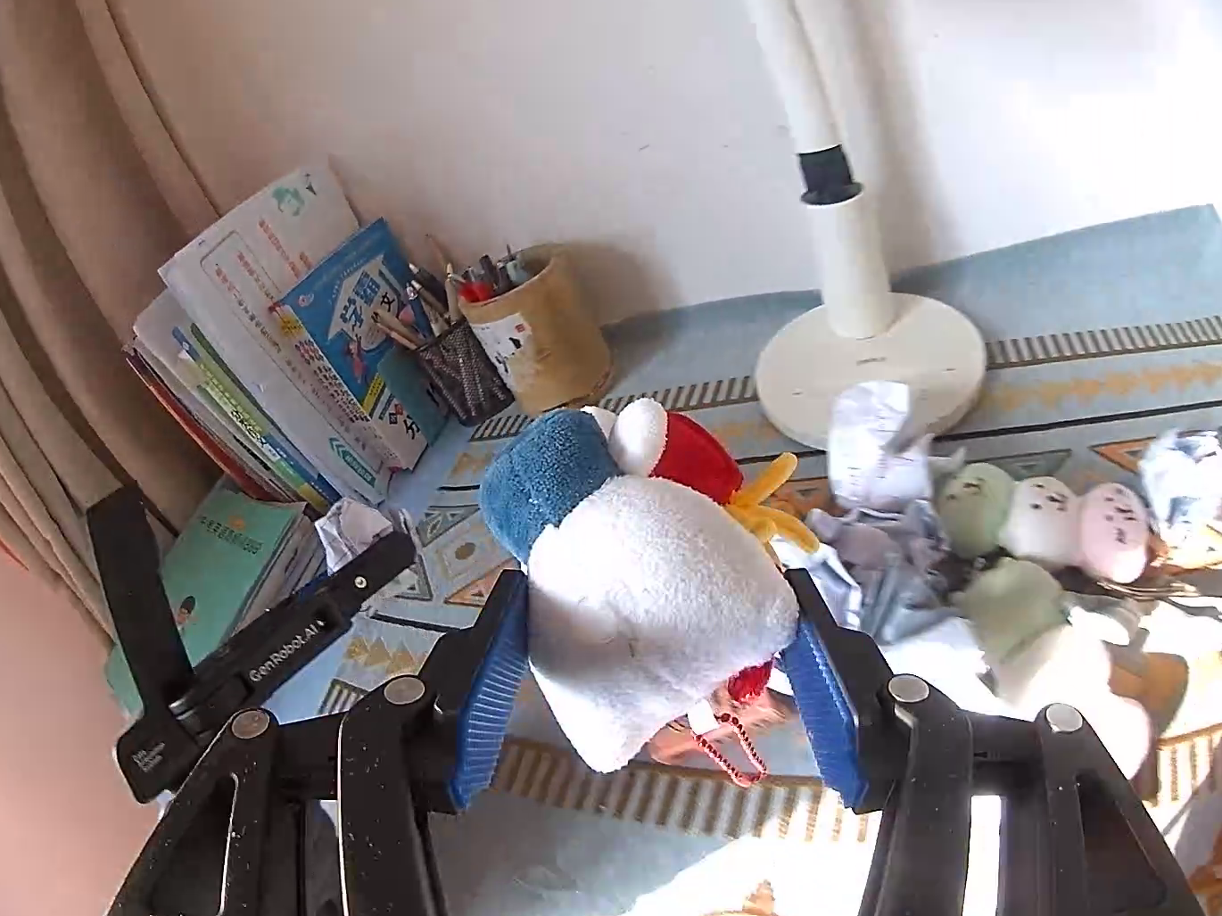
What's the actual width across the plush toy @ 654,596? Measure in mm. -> Roughly 46 mm
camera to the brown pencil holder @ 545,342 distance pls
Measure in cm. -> Roughly 41.4 cm
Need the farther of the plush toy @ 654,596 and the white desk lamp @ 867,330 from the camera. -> The white desk lamp
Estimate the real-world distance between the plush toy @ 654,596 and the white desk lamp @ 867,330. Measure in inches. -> Roughly 12.2 in
